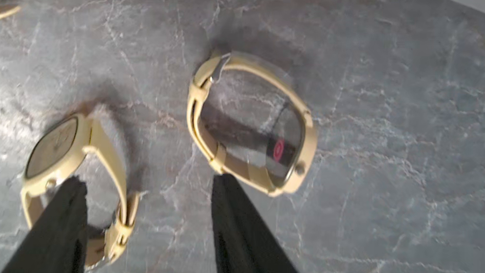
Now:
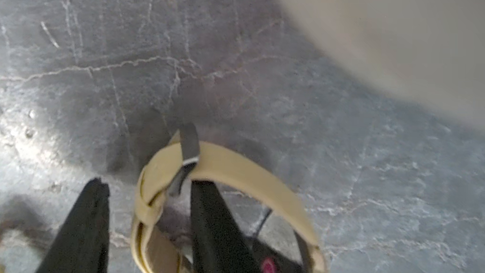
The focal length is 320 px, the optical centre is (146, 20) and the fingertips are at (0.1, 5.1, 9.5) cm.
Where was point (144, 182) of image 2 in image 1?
[196, 74]
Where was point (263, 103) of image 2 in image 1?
[274, 31]
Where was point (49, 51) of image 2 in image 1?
out of view
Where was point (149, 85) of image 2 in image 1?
[199, 11]
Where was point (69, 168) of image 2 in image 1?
[143, 63]
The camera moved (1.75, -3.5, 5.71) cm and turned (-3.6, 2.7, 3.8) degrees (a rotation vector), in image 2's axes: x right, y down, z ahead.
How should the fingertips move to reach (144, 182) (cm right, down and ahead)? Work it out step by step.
Match in image 1: (196, 74)
Lens distortion: small
Corrected for the turn = (196, 74) rotated by (3.6, -2.7, -3.8) degrees = (183, 50)
Parallax in y = 50 - 182 = -132 px
Pixels from centre = 50 - 20 = 30 px
Depth = (focal length * move down - pixels from centre * move ahead) / parallax = (320 * (-3.5) - 30 * 5.71) / (-132) = (-1120 - 171.3) / (-132) = -1291.3 / (-132) = 9.8 cm
Right of the camera: about -0.1 cm
Down from the camera: about 4.6 cm
Offset = (right, down, depth) - fingertips = (-0.1, 4.6, 9.8) - (0.1, 5.1, 9.5) = (-0.2, -0.5, 0.3) cm
Would the fingertips close on that exact spot? yes
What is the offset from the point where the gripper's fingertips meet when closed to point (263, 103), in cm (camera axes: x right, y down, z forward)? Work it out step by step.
Match in image 1: (274, 31)
Lens distortion: small
Corrected for the turn = (274, 31) rotated by (3.6, -2.7, -3.8) degrees = (257, 3)
Parallax in y = 3 - 103 = -100 px
Pixels from centre = 3 - 20 = -17 px
Depth = (focal length * move down - pixels from centre * move ahead) / parallax = (320 * (-3.5) - (-17) * 5.71) / (-100) = (-1120 - (-97.07)) / (-100) = -1022.93 / (-100) = 10.2 cm
Right of the camera = (x - centre x) * depth / focal length = (263 - 146) * 10.2 / 320 = 3.7 cm
Down from the camera = (y - centre y) * depth / focal length = (103 - 20) * 10.2 / 320 = 2.6 cm
Offset = (right, down, depth) - fingertips = (3.7, 2.6, 10.2) - (0.1, 5.1, 9.5) = (3.6, -2.5, 0.7) cm
Would the fingertips close on that exact spot? no
